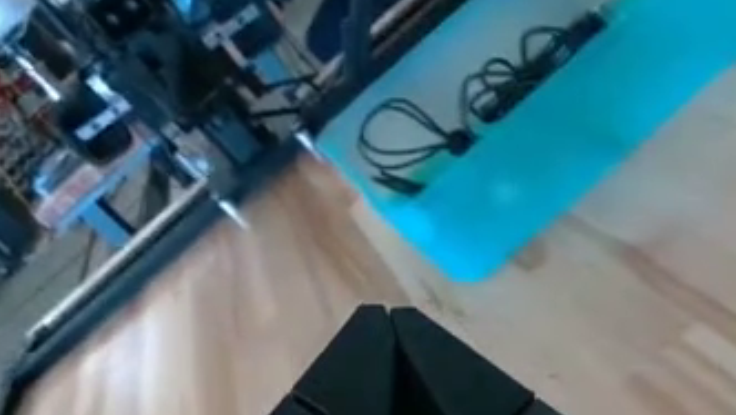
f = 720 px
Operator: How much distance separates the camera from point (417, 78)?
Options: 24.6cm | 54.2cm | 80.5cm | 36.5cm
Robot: 54.2cm
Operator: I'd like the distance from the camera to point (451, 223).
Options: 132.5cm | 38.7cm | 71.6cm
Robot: 38.7cm
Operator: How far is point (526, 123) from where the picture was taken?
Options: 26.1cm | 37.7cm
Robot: 37.7cm
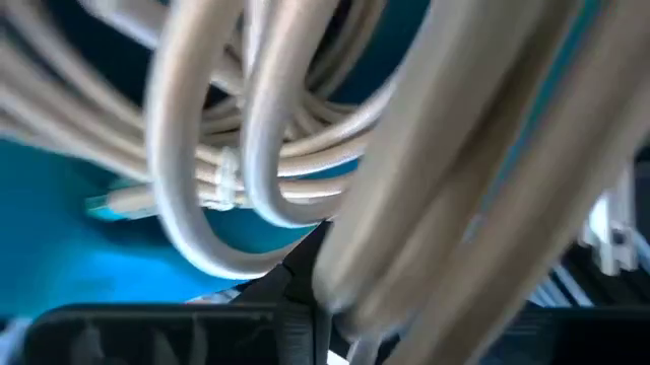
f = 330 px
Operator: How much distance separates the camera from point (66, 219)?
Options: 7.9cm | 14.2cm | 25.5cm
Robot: 14.2cm
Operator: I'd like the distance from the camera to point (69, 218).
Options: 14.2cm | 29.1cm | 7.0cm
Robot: 14.2cm
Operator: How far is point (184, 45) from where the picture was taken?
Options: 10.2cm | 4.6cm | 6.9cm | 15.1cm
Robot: 6.9cm
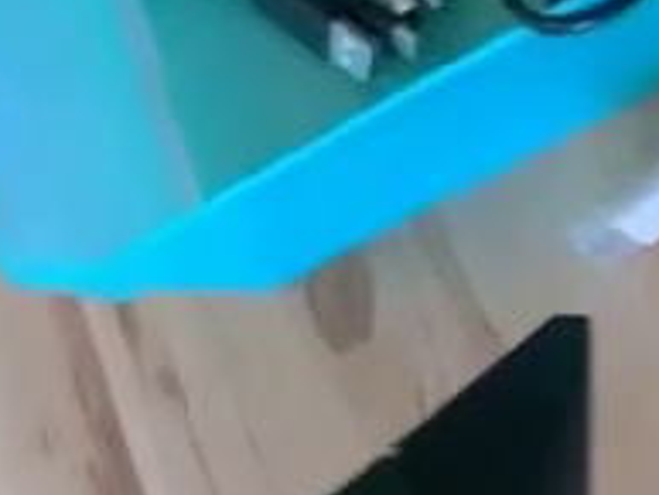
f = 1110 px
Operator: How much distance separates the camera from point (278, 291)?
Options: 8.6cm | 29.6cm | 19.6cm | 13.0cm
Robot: 29.6cm
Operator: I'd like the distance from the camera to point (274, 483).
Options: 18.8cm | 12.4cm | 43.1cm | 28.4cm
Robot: 28.4cm
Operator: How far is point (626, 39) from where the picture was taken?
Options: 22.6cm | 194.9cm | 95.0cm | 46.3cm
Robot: 22.6cm
